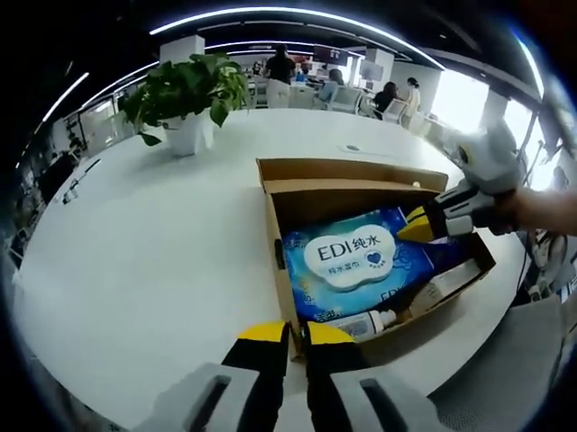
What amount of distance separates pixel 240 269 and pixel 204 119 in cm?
41.4

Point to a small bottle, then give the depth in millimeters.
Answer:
(365, 321), 168 millimeters

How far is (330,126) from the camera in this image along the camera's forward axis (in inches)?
26.89

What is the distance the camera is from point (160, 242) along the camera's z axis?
0.24 m

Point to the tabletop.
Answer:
[135,253]

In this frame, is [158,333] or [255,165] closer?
[158,333]

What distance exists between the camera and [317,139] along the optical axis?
556 millimetres

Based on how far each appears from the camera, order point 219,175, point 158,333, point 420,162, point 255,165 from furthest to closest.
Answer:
point 420,162 → point 255,165 → point 219,175 → point 158,333

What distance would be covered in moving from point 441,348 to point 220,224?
0.38m

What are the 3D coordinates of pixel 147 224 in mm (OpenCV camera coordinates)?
(-272, -19, 265)

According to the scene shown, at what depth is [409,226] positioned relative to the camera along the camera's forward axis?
7.99 inches

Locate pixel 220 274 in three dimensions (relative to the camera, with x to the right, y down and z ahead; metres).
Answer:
(-0.098, 0.050, 0.224)

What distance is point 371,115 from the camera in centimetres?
247.5

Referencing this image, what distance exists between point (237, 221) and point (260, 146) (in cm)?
30.0

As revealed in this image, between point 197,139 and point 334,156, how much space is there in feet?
1.24

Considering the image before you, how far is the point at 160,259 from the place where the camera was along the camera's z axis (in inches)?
8.88

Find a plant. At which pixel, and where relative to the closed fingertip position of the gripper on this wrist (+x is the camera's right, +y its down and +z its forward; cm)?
[184, 94], offset (-24.7, -35.9, 15.1)

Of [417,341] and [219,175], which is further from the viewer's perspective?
[219,175]

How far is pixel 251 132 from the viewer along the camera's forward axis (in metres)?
0.56

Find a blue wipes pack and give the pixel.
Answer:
(356,265)

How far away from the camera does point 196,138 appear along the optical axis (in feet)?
1.34
